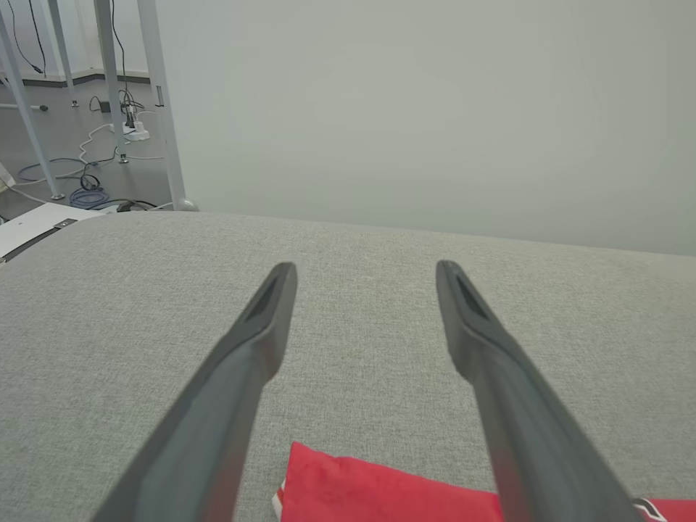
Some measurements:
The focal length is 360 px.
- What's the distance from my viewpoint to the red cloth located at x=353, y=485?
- 0.187 m.
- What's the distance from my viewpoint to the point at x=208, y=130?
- 0.618 m.
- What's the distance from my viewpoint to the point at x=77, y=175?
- 1.320 m.
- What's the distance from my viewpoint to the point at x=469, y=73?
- 0.532 m.
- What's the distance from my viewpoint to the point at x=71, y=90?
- 2.154 m.
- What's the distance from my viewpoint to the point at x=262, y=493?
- 0.192 m.
